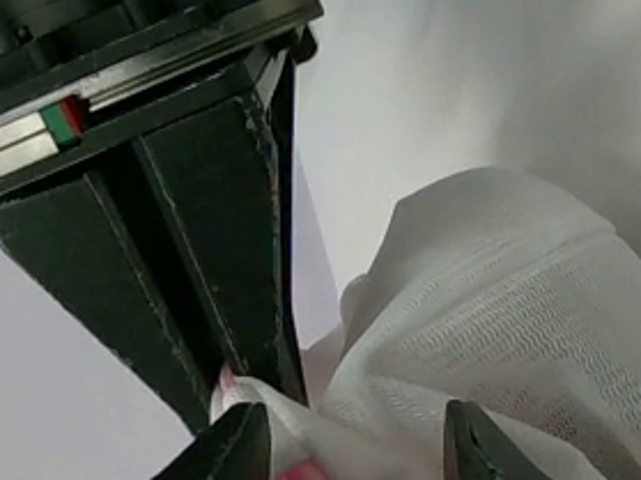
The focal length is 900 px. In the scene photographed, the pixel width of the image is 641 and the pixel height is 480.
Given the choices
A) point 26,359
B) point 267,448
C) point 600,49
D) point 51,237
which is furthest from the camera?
point 26,359

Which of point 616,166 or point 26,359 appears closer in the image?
point 616,166

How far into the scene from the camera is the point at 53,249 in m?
0.167

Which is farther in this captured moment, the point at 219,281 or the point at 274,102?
the point at 274,102

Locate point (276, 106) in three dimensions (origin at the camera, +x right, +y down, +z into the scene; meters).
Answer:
(-0.010, -0.032, 0.219)

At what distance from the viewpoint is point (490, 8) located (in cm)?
26.3

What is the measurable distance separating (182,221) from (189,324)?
2.1 centimetres

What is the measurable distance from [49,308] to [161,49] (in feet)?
1.552

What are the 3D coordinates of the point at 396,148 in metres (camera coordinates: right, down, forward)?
(0.033, -0.039, 0.388)

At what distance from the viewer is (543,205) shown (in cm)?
17.1

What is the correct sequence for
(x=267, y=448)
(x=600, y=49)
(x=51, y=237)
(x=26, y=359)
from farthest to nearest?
(x=26, y=359)
(x=600, y=49)
(x=51, y=237)
(x=267, y=448)

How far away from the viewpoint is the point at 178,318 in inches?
6.76

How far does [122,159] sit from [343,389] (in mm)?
58

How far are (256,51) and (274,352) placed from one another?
57 millimetres

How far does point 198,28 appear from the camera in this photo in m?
0.156

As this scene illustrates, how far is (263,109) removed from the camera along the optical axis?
0.529 feet

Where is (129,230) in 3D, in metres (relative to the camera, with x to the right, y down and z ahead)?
(-0.035, -0.001, 0.166)

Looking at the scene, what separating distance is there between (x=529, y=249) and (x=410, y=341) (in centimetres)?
2.8

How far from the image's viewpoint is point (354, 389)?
0.509 ft

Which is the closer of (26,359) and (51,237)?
(51,237)

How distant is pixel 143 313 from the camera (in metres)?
0.170

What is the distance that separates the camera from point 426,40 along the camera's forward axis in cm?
32.2

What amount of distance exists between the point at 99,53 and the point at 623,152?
4.74 inches
